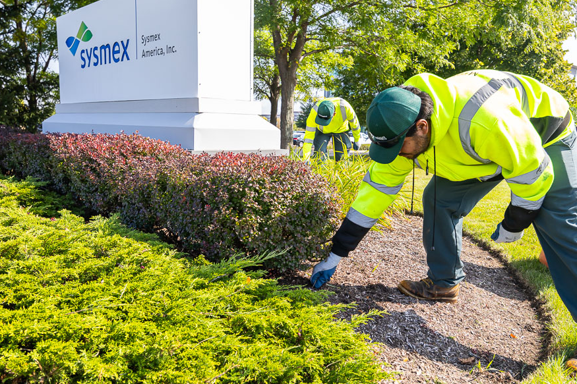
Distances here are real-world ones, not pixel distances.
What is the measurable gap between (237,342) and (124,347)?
49 cm

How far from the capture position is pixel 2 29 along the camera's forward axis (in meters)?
13.3

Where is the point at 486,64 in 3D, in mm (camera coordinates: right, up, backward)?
(9973, 6427, -22576)

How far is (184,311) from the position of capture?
7.10ft

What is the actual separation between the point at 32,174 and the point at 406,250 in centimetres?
461

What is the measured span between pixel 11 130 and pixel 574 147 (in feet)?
26.9

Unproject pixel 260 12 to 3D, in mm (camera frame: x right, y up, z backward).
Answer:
(-712, 4547, -11519)

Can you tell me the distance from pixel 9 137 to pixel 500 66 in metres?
22.5

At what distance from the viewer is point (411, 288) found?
3346 mm

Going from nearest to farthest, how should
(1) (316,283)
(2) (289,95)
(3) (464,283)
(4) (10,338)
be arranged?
(4) (10,338)
(1) (316,283)
(3) (464,283)
(2) (289,95)

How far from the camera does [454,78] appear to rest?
2.56 metres

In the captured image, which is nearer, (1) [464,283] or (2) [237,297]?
(2) [237,297]

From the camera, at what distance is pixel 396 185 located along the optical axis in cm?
286

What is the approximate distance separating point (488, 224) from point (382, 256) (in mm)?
2364

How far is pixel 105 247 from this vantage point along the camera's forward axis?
2884 mm

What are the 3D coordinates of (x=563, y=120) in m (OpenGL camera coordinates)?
(1.62, 0.42, -2.61)

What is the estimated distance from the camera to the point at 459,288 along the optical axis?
11.8ft

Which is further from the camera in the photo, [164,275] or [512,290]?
[512,290]

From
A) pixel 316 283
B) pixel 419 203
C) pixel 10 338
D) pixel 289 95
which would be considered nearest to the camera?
pixel 10 338

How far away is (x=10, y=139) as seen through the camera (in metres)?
6.28

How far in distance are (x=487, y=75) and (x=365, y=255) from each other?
1.97 m

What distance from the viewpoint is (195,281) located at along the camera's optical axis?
253cm

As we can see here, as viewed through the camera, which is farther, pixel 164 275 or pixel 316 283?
pixel 316 283
